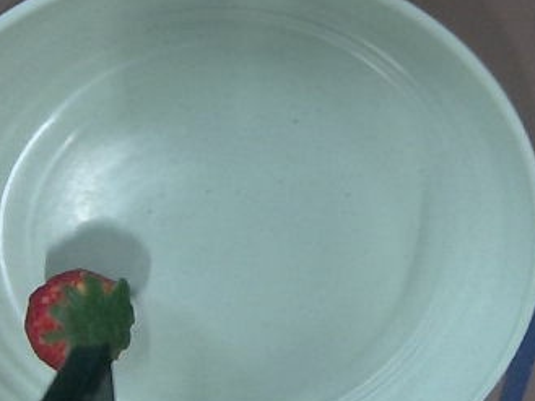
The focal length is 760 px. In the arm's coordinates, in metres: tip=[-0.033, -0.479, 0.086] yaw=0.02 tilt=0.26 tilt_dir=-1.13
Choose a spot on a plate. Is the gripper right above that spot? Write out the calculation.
Plate: at (246, 135)
Spot straight below the gripper: (299, 186)
Gap right in the image: about -0.016 m
Gap up in the image: about 0.018 m
Image right, in the arm's axes = (cos(yaw), sin(yaw)) = (cos(0.02), sin(0.02)) = (1.000, 0.020)
Image up, in the arm's axes = (-sin(yaw), cos(yaw)) = (-0.020, 1.000)
Move = gap right * image right + gap up * image up = -0.016 * (1.000, 0.020) + 0.018 * (-0.020, 1.000) = (-0.016, 0.018) m
New position = tip + move = (-0.033, -0.479) + (-0.016, 0.018) = (-0.049, -0.461) m
Length of the move = sqrt((-0.016)^2 + 0.018^2) = 0.024 m
Lined up (within 0.02 m)? 0.024 >= 0.02, so no
